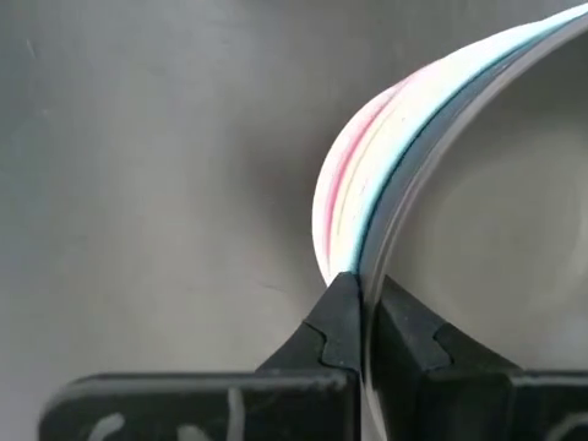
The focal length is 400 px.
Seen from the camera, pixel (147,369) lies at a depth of 0.277 m.
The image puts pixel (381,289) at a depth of 0.090 m.
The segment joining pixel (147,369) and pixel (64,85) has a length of 0.186 m.
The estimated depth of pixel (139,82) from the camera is 0.242 m.
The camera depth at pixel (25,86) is 0.239 m.
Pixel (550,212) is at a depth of 0.136 m.
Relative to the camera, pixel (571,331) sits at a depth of 0.141 m.
